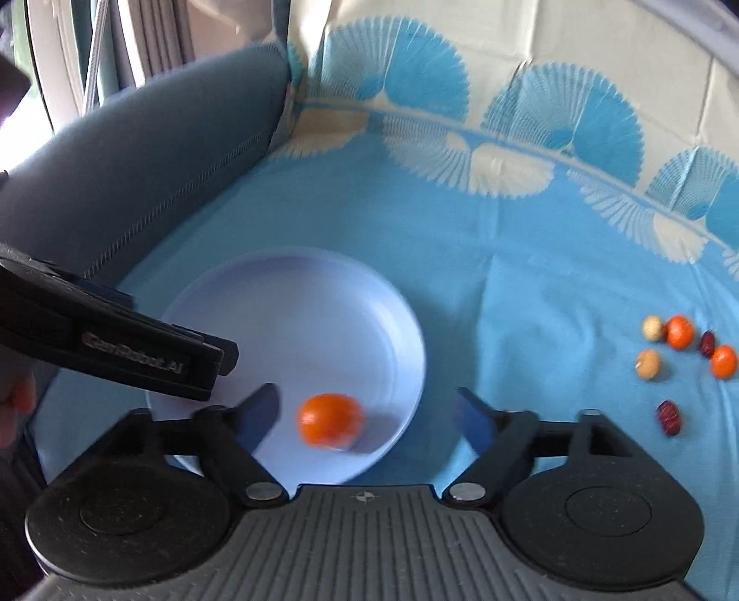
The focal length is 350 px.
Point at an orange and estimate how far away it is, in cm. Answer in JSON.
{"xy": [329, 420], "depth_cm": 18.0}
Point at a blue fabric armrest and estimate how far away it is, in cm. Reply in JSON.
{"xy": [93, 201], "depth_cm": 23.7}
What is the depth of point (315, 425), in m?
0.18
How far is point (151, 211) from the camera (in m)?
0.31
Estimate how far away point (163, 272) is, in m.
0.29
